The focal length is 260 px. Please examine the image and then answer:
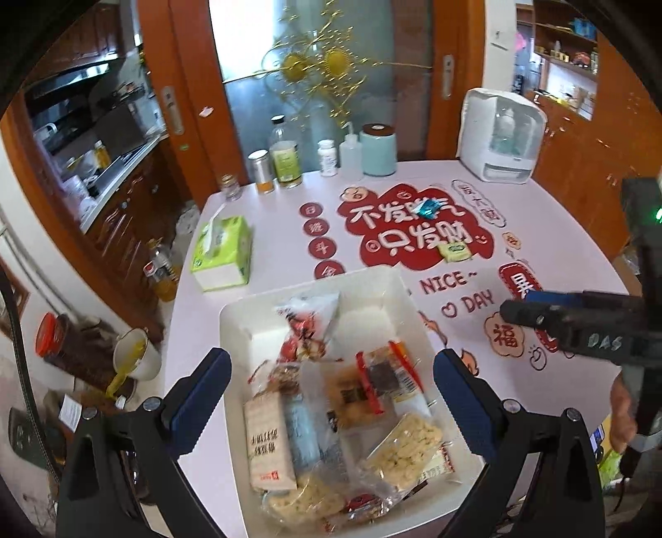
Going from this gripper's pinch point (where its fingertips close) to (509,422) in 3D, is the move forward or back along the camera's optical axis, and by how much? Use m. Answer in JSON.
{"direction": "back", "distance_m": 0.075}

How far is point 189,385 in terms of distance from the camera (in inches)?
3.07

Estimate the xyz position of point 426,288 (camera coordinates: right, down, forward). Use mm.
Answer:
(167, 13, 415)

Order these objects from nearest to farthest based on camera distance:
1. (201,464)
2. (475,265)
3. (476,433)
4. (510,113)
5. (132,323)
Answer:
(476,433), (201,464), (475,265), (510,113), (132,323)

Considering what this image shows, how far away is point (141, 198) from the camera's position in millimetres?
1249

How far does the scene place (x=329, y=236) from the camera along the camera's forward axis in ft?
1.687

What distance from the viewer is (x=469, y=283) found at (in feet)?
1.355

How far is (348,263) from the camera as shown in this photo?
46.2cm

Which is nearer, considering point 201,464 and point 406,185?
point 201,464

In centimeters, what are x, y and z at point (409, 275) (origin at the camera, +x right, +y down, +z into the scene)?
(14.2, -1.0, 43.6)

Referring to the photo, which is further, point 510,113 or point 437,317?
point 510,113

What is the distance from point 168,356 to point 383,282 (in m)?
0.374

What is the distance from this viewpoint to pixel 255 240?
20.63 inches

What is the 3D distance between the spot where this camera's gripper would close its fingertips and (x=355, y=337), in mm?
244

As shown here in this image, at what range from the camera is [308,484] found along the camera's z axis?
19.1 centimetres

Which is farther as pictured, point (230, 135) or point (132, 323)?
point (132, 323)

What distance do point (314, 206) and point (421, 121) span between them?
1.565 feet

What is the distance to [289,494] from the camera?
18.8cm

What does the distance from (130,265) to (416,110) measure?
1.513 meters

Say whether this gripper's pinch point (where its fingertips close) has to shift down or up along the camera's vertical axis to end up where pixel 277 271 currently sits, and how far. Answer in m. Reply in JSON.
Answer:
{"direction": "up", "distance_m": 0.051}

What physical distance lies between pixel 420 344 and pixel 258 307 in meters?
0.217

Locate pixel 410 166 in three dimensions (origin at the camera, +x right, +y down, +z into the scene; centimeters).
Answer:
(25.2, -35.5, 70.7)

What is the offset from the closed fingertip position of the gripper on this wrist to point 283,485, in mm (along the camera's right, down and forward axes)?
(-45, 168, 59)

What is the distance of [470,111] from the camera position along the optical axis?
21.75 inches

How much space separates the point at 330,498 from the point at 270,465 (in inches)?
2.82

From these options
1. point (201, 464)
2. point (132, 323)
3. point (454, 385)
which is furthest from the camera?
point (132, 323)

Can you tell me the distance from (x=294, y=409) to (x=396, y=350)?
153mm
